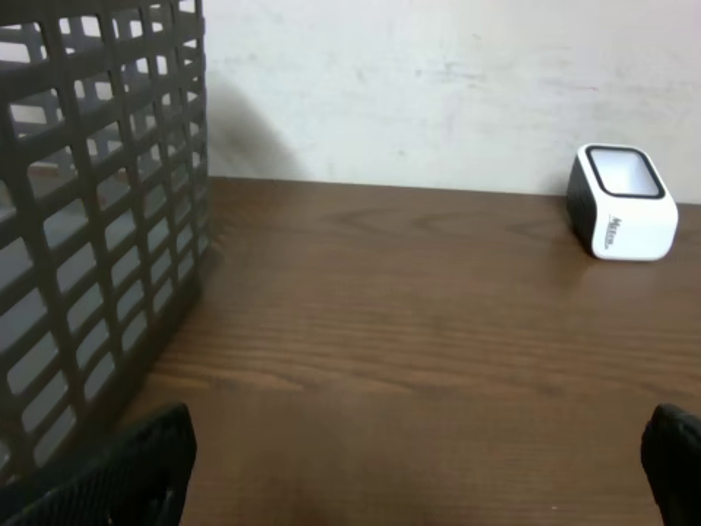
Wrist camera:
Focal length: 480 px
Query: In the wrist-mounted camera's picture, how far above or below the tool's aim does the grey basket located at <76, 130> appear? Round it.
Result: Up: 4 centimetres
Query: Horizontal alignment with the grey basket located at <76, 130> requires moving which way, left or right?
Result: Left
Query: How far does the arm still need to advance before the fingertips are even with the grey basket located at <76, 130>? Round it.
Result: Approx. 13 centimetres
